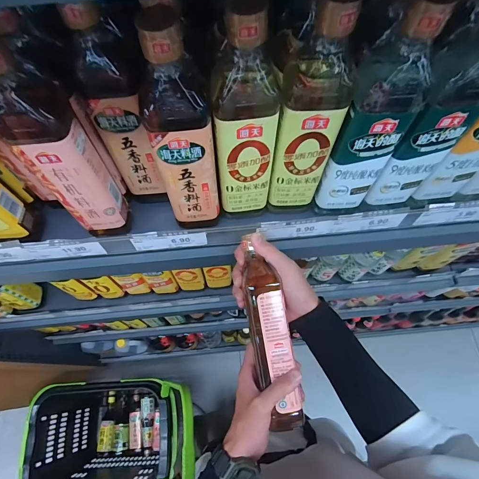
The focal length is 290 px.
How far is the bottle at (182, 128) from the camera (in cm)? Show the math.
Endpoints: (154, 4), (198, 224)
Physical span: about 24.4 cm
Span in the image = sqrt((198 - 154)^2 + (224 - 4)^2) = 224 px
Distance from the camera = focal length * physical span / span in the image = 290 * 24.4 / 224 = 31.6 cm
